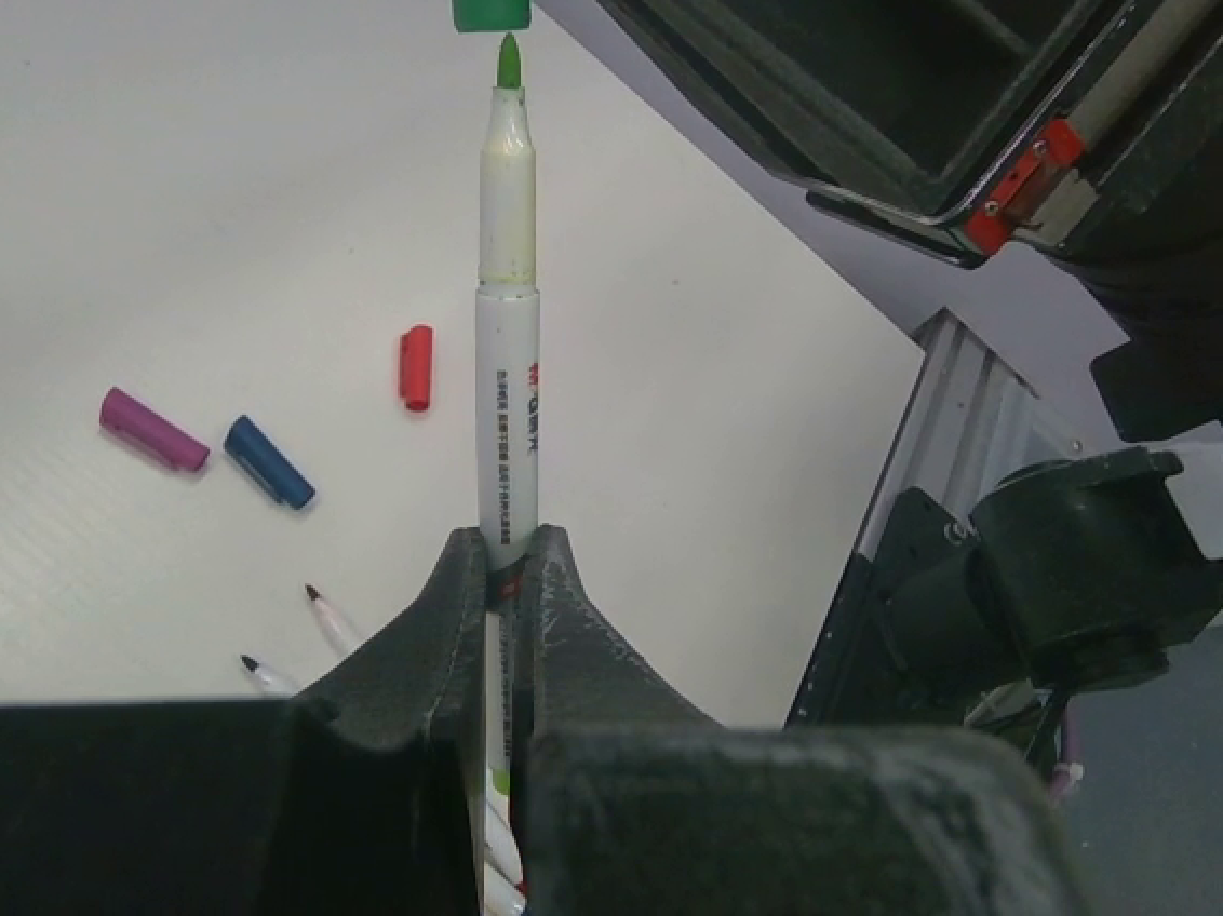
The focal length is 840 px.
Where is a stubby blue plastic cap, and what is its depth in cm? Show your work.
Position in the image: (249, 446)
Edges: (231, 428), (305, 503)
Size in pixels = √((305 - 231)² + (503 - 428)²) = 105 px
True size ≈ 4.1 cm
Depth = focal length × true size / size in pixels = 840 × 4.1 / 105 = 32.8 cm
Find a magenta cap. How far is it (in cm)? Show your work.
Position in the image: (124, 418)
Edges: (102, 402), (203, 463)
Size in pixels = √((203 - 102)² + (463 - 402)²) = 118 px
True size ≈ 4.2 cm
Depth = focal length × true size / size in pixels = 840 × 4.2 / 118 = 29.9 cm
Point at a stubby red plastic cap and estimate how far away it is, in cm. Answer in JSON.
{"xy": [415, 344], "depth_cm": 38.3}
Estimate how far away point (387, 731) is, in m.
0.067
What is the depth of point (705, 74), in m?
0.133
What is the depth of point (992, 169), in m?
0.113
